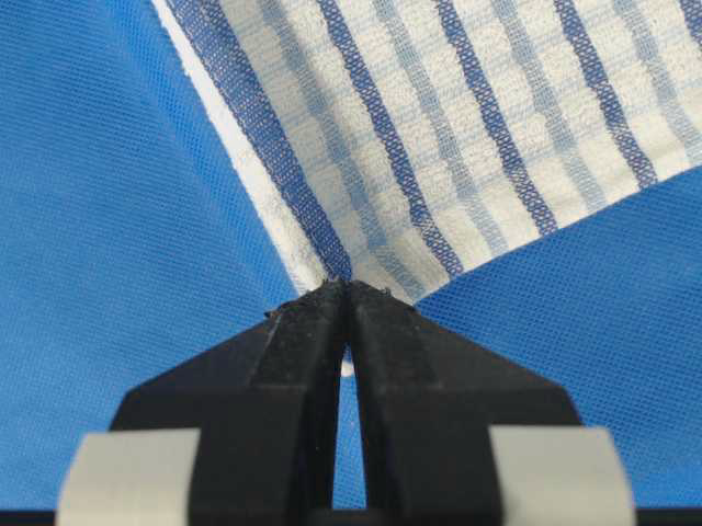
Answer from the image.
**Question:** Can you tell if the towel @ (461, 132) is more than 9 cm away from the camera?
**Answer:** yes

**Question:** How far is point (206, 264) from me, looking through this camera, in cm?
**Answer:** Somewhere near 18.1 cm.

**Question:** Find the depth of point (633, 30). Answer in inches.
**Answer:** Depth: 6.4 in.

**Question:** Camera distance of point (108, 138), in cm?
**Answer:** The depth is 17.7 cm.

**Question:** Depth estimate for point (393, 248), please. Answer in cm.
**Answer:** 17.9 cm or so.

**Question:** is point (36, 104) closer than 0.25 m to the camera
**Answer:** yes

